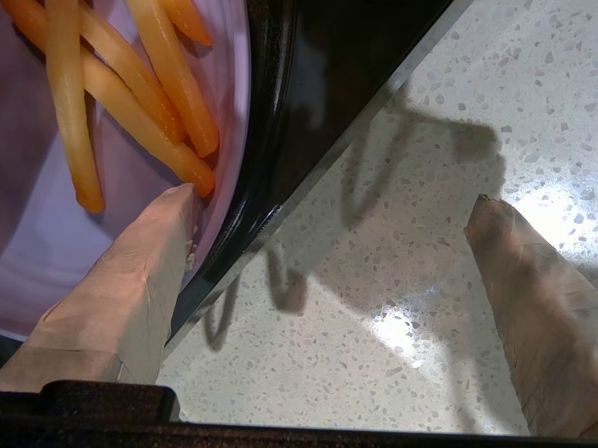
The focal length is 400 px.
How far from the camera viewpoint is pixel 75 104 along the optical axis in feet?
0.487

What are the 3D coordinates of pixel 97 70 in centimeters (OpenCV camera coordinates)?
(-7.5, -5.7, 14.7)

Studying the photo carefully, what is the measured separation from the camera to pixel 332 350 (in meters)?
0.207

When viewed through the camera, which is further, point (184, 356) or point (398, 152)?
point (184, 356)

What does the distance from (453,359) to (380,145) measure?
0.355ft

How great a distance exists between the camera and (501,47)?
0.493 feet

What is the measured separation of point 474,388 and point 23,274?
0.723 feet

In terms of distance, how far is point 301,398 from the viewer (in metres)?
0.220

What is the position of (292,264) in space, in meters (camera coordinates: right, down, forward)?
(-0.004, 0.020, 0.200)

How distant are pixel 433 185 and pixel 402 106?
0.036m

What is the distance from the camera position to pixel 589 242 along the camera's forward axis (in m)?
0.160

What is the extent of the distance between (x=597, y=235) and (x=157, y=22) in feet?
0.607

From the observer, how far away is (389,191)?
177 millimetres

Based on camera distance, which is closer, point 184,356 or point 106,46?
point 106,46

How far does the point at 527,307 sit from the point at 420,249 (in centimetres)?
8.3

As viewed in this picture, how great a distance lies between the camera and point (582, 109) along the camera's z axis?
0.149m

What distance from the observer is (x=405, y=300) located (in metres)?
0.189

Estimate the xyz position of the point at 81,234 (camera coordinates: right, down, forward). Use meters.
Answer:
(-0.103, 0.005, 0.187)

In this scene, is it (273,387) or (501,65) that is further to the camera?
(273,387)

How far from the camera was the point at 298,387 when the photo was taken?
0.219 metres

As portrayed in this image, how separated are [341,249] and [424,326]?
0.054 meters
